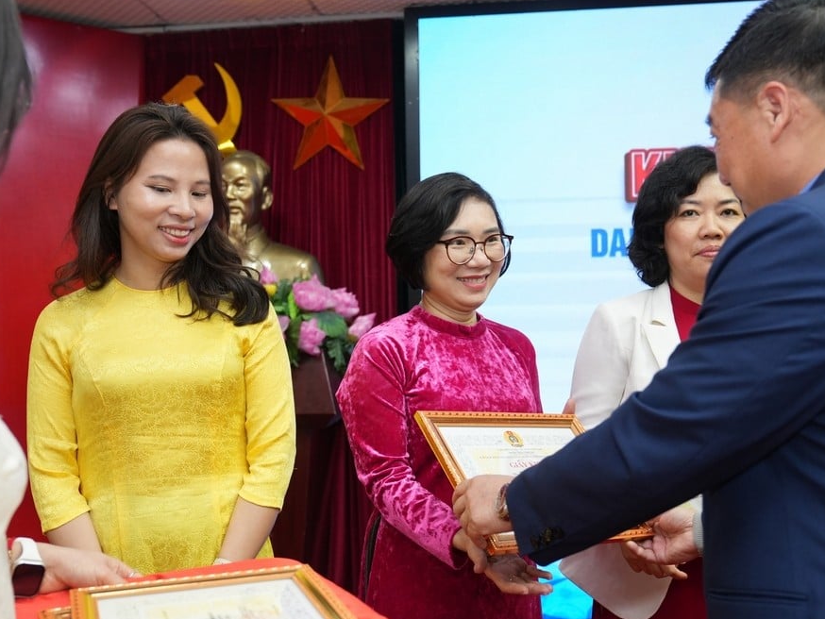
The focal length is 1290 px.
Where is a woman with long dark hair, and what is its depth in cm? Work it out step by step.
Position in the image: (157, 364)
Edge pixels: (150, 107), (167, 568)
Apparent size = √((167 − 150)² + (568 − 107)²) = 461 px
Actual size ≈ 74.7 cm
Depth = focal length × actual size ÷ apparent size = 1290 × 74.7 ÷ 461 = 209.0 cm
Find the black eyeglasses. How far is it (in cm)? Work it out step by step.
Position in the image: (471, 244)
Edge pixels: (445, 250), (511, 245)
Apparent size = √((511 − 445)² + (250 − 245)²) = 66 px
Actual size ≈ 11.2 cm
Depth = focal length × actual size ÷ apparent size = 1290 × 11.2 ÷ 66 = 218.9 cm
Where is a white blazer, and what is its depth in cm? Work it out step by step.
Position in the image: (597, 394)
Edge pixels: (614, 612), (627, 296)
Apparent size = √((627 − 614)² + (612 − 296)²) = 316 px
Actual size ≈ 52.7 cm
Depth = focal length × actual size ÷ apparent size = 1290 × 52.7 ÷ 316 = 215.1 cm
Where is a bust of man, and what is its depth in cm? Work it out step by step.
Position in the image: (248, 214)
Edge pixels: (229, 155), (290, 278)
Apparent size = √((290 − 229)² + (278 − 155)²) = 137 px
Actual size ≈ 39.9 cm
Depth = focal length × actual size ÷ apparent size = 1290 × 39.9 ÷ 137 = 375.7 cm
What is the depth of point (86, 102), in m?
3.91
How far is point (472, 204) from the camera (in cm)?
220.6
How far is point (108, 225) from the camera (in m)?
2.16
